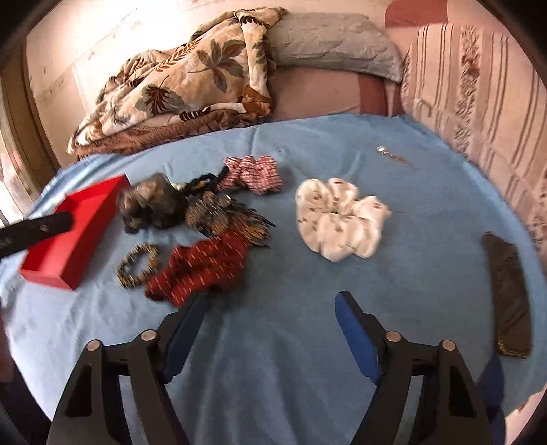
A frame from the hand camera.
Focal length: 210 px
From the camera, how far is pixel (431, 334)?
It's roughly 11.7 centimeters from the lens.
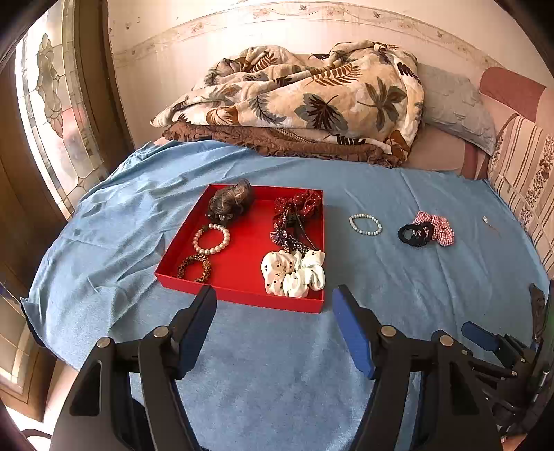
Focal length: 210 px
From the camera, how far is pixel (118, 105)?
It's roughly 76.1 centimeters from the lens.
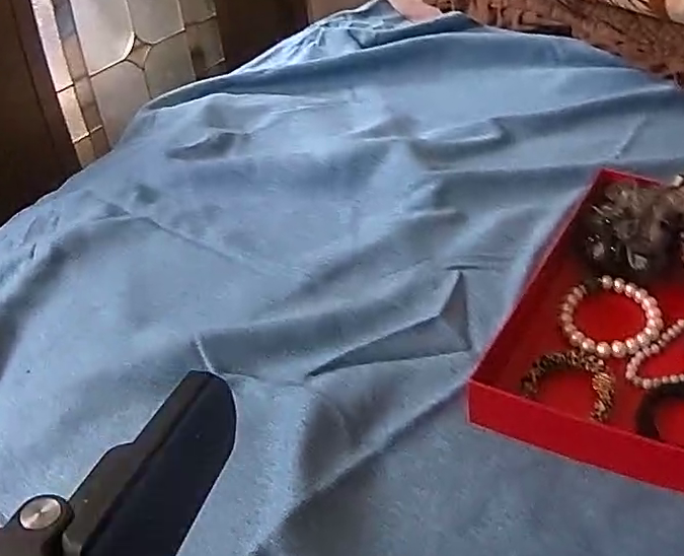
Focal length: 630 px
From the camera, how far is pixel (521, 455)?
It's roughly 30.7 centimeters from the lens.
